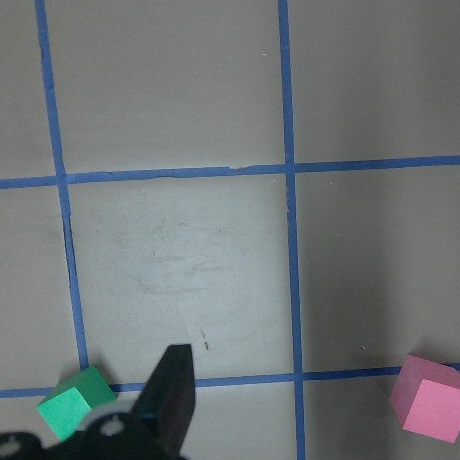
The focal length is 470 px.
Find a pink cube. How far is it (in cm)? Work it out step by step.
Location: (430, 399)
Endpoints: (419, 433), (442, 365)
Size in the image = √((442 − 419)² + (433 − 365)²) = 72 px
Real size ≈ 7.9 cm
Distance from the camera = focal length × real size / size in the image = 470 × 7.9 / 72 = 51.6 cm
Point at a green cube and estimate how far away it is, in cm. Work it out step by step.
Location: (86, 390)
Endpoints: (61, 383), (85, 413)
Size in the image = √((85 − 61)² + (413 − 383)²) = 38 px
Real size ≈ 4.4 cm
Distance from the camera = focal length × real size / size in the image = 470 × 4.4 / 38 = 54.4 cm
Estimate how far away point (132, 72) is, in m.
0.474
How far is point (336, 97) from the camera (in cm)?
48.7
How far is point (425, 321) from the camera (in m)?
0.536
